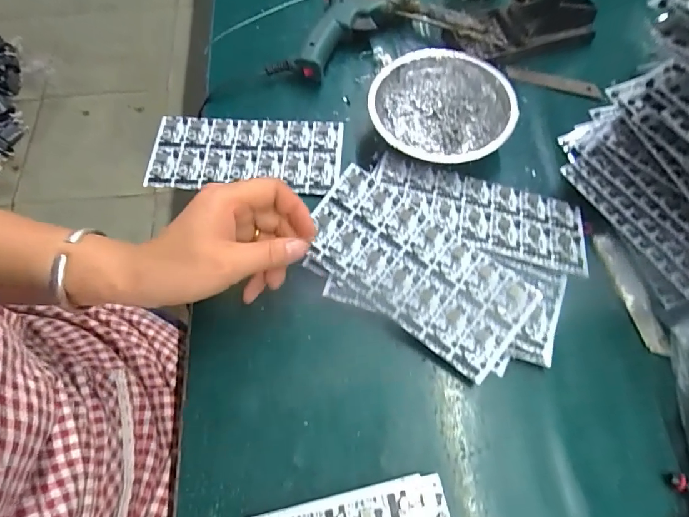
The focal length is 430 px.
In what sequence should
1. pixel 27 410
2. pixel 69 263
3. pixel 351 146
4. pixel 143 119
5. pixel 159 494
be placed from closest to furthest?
pixel 27 410, pixel 69 263, pixel 159 494, pixel 351 146, pixel 143 119

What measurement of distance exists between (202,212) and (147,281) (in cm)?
5.6

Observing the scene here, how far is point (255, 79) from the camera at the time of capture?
44.6 cm

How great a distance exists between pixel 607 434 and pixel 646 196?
7.07 inches

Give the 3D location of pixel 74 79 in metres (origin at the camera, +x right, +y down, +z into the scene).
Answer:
(-0.986, -0.653, 1.579)

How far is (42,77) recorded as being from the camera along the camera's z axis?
1.458 m

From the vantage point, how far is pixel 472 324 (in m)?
0.316

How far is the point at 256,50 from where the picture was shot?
1.483ft

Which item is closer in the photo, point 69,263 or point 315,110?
point 69,263

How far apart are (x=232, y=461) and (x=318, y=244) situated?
166mm

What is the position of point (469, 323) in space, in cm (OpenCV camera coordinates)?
(9.1, 4.7, 31.6)

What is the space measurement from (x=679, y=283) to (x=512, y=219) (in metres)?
0.126

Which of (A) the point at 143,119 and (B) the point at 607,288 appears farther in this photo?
(A) the point at 143,119

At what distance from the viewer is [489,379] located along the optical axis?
1.053 ft

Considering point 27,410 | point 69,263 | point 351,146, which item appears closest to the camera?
point 27,410

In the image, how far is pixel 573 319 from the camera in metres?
0.339

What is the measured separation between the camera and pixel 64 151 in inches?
53.40

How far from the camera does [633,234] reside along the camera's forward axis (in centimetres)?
34.3

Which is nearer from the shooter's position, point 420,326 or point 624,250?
point 420,326

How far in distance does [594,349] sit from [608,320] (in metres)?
0.027

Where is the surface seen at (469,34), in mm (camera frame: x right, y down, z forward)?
(128, -229, 443)

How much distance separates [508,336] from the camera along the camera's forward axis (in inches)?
12.23

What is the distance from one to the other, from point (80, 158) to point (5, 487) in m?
1.427
